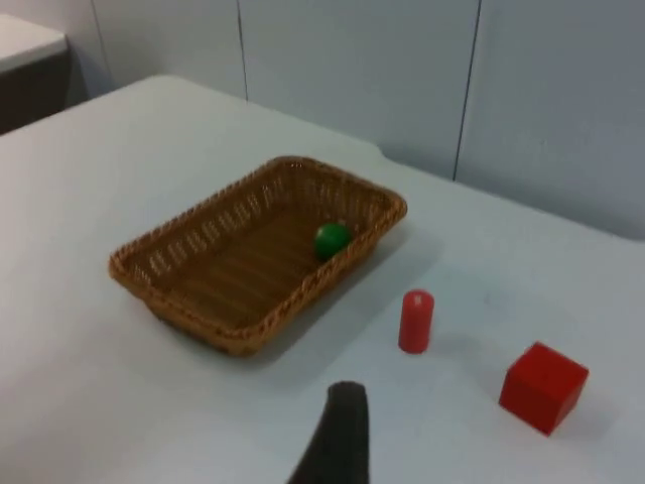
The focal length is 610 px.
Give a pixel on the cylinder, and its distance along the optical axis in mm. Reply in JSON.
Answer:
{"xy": [415, 321], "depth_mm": 563}

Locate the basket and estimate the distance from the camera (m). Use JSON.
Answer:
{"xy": [192, 316], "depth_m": 0.545}

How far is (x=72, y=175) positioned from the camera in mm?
870

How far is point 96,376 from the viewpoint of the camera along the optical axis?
1.884 ft

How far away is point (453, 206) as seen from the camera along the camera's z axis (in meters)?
0.800

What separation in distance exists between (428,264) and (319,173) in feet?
0.572

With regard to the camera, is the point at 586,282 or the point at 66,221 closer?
the point at 586,282

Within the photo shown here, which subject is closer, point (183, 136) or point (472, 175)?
point (472, 175)

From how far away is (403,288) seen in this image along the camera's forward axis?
0.669 meters

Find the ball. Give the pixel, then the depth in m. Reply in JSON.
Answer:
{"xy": [332, 241], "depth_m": 0.661}

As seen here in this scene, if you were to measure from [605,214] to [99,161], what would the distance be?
700mm

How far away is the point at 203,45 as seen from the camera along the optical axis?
107.9 cm

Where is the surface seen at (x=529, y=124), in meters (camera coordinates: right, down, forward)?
(0.263, -0.171, 0.783)

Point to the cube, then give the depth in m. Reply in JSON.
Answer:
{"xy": [543, 385], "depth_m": 0.499}

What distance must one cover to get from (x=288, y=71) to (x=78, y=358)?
588 mm

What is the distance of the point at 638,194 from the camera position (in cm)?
74.4

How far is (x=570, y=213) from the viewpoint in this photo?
0.812 meters

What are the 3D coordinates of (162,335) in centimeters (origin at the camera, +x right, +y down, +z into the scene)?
(-15.8, 7.6, 61.5)

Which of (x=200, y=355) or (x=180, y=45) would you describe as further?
(x=180, y=45)

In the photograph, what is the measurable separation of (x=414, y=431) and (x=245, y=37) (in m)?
0.731

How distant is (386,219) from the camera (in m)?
0.666
